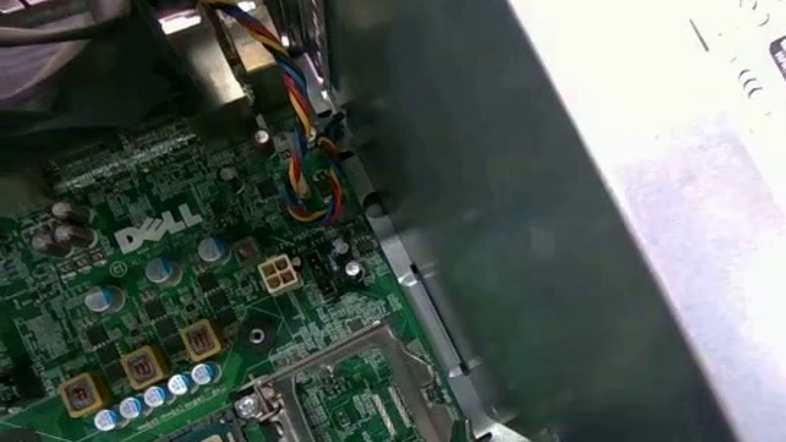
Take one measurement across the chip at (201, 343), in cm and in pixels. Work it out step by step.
True size ≈ 1.1 cm
Endpoints: (192, 323), (208, 356)
Apparent size = √((208 − 192)² + (356 − 323)²) = 37 px
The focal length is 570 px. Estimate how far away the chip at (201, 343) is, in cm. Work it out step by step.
Depth = focal length × true size ÷ apparent size = 570 × 1.1 ÷ 37 = 16.9 cm
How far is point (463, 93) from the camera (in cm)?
9.0
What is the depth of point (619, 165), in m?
0.06
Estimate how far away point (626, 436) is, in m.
0.09
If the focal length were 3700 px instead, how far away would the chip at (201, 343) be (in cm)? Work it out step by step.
Depth = focal length × true size ÷ apparent size = 3700 × 1.1 ÷ 37 = 110.0 cm
